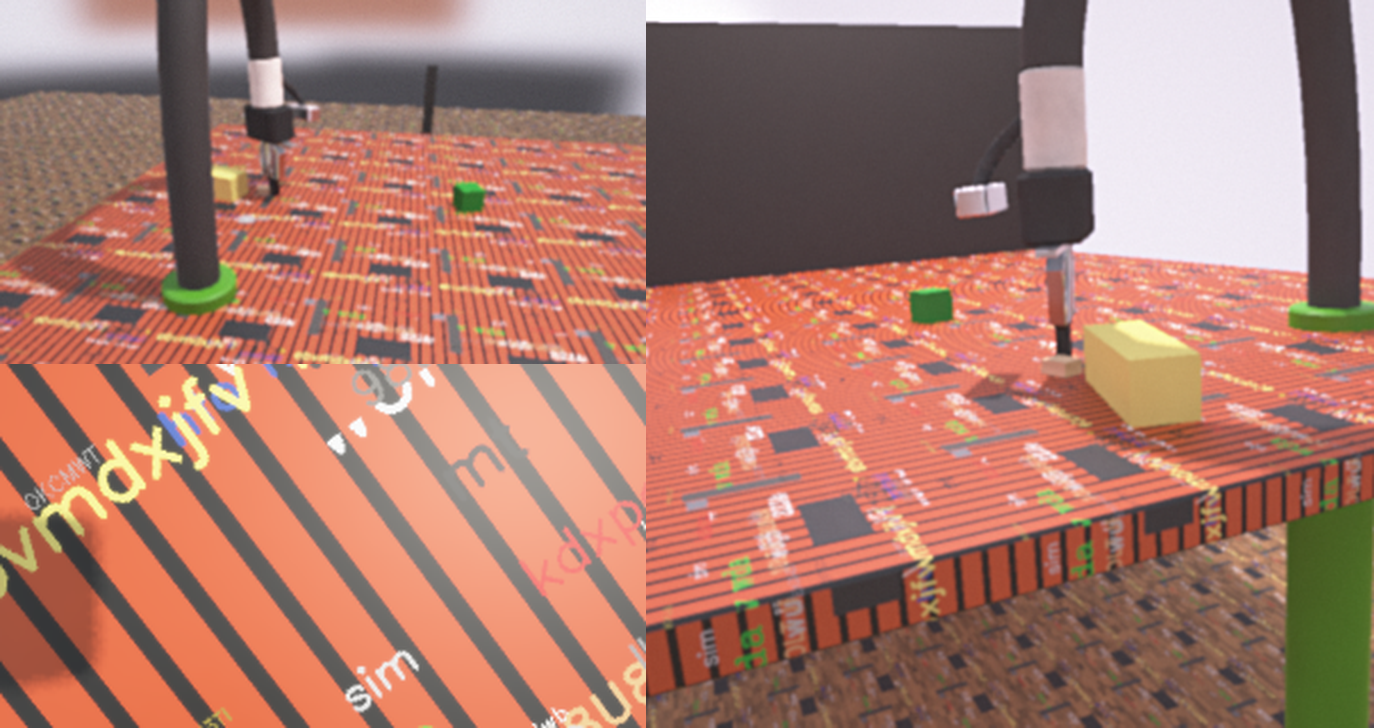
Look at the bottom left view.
**Question:** In three-dimensional space, how far apart are the point at 549,683 and the point at 176,596?
Options: 7.6 cm | 27.9 cm | 14.5 cm
**Answer:** 7.6 cm

**Question:** In three-dimensional space, how far apart are the point at 558,585 and the point at 283,504?
Options: 23.9 cm | 2.8 cm | 11.6 cm | 5.7 cm
**Answer:** 5.7 cm

**Question:** In three-dimensional space, how far apart are the point at 640,426 and the point at 356,551?
Options: 18.8 cm | 33.1 cm | 10.7 cm | 6.1 cm
**Answer:** 6.1 cm

